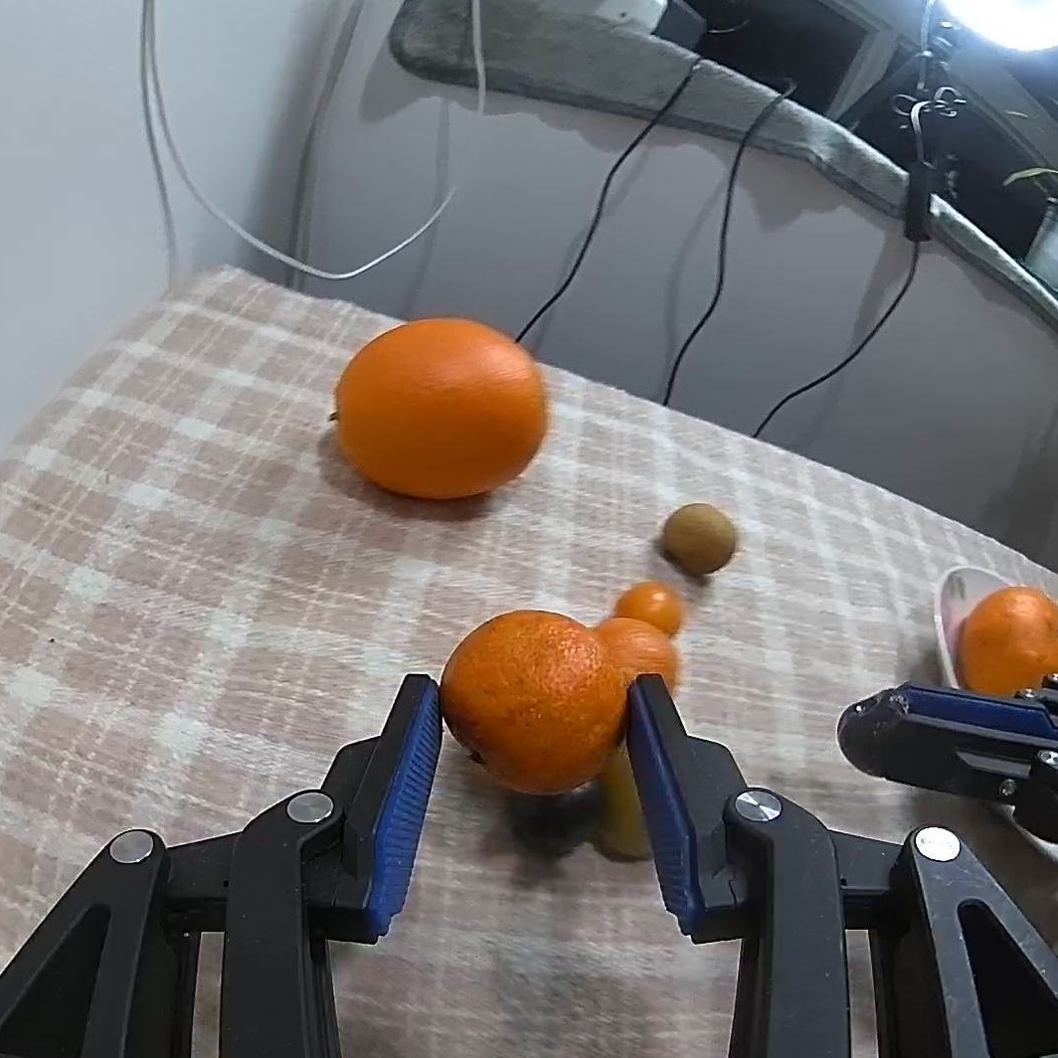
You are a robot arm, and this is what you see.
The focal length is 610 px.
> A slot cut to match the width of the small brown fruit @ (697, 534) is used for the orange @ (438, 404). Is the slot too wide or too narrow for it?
Too narrow
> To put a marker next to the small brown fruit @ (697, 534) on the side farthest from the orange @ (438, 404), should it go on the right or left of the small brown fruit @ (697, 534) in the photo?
Right
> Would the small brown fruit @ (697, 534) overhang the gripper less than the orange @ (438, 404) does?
Yes
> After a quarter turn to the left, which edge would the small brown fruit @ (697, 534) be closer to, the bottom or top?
Top
